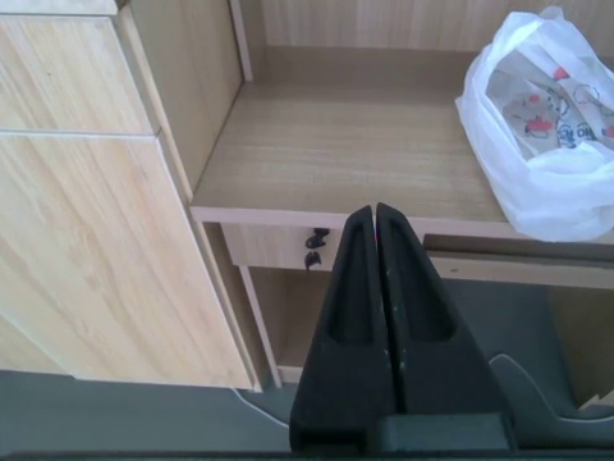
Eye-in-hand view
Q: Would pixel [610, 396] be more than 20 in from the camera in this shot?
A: yes
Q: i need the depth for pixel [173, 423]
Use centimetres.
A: 100.0 cm
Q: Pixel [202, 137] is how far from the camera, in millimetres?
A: 611 mm
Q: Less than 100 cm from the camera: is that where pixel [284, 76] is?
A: yes
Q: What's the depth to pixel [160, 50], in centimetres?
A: 47.5 cm
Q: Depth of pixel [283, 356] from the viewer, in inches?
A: 39.3 in
